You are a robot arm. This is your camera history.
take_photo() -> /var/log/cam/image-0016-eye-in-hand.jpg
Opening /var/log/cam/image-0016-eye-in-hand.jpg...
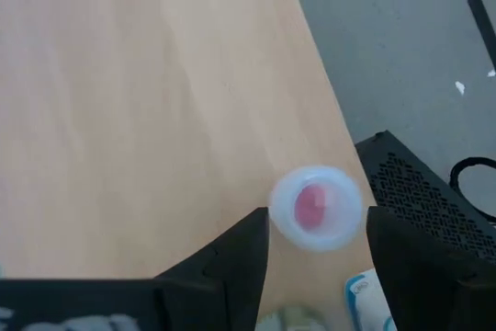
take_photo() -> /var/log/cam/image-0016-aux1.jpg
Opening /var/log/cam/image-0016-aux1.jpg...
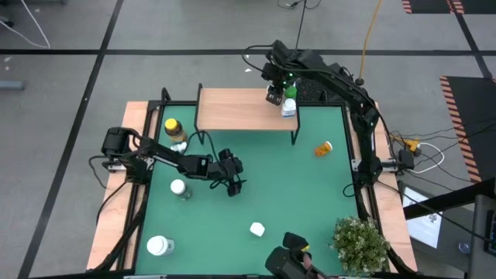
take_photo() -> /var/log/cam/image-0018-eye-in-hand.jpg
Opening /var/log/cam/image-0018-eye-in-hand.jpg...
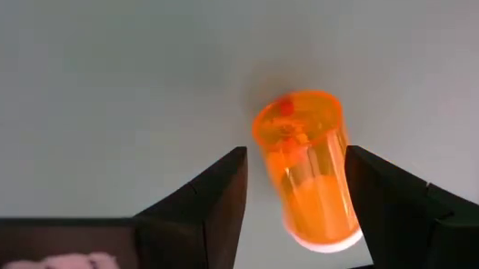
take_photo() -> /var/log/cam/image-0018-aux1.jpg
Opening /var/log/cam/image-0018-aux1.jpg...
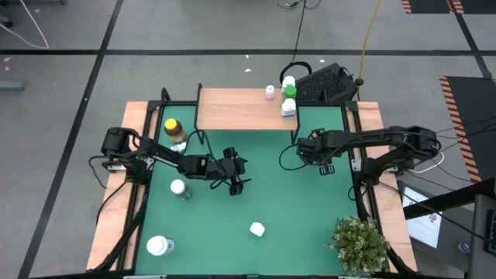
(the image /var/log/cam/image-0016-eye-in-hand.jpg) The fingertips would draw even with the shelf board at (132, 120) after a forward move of 6.4 centimeters.
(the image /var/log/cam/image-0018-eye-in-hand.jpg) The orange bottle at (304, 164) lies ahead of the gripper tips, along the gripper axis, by 1.7 centimeters.
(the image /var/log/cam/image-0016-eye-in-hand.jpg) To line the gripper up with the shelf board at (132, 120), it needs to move 9.5 centimeters to the left.
